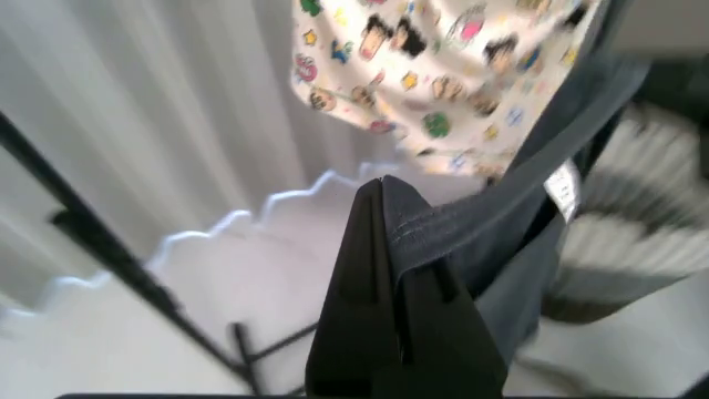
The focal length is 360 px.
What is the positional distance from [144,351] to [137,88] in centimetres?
75.6

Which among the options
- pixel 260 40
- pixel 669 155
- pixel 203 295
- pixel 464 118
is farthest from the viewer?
pixel 203 295

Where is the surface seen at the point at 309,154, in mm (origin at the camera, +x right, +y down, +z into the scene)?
(-155, -178, 1349)

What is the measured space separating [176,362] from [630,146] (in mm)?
1333

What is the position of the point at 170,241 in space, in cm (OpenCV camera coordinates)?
(-66.6, 14.2, 132.0)

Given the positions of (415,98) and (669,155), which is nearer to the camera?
(415,98)

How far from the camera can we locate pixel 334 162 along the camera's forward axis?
1420 mm

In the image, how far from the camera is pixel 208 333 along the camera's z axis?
1082 millimetres

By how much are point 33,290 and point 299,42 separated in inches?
48.91

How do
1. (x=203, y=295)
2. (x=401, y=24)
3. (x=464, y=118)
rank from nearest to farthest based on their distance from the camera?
(x=401, y=24) → (x=464, y=118) → (x=203, y=295)

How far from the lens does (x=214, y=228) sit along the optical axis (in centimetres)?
134.3

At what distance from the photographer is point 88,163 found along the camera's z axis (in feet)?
3.30

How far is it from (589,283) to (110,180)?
1316mm

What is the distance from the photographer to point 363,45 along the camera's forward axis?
0.54 metres

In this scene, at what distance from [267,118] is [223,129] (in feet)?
0.47

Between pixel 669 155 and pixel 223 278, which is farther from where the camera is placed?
pixel 223 278

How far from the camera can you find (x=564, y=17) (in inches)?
17.05

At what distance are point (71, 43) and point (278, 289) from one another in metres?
0.84

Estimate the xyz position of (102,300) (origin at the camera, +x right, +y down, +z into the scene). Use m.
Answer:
(-0.826, 0.327, 1.188)

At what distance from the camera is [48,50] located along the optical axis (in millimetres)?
811

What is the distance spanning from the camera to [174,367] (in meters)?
1.02

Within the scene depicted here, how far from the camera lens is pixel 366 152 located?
4.715 feet

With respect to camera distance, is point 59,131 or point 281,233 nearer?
point 59,131
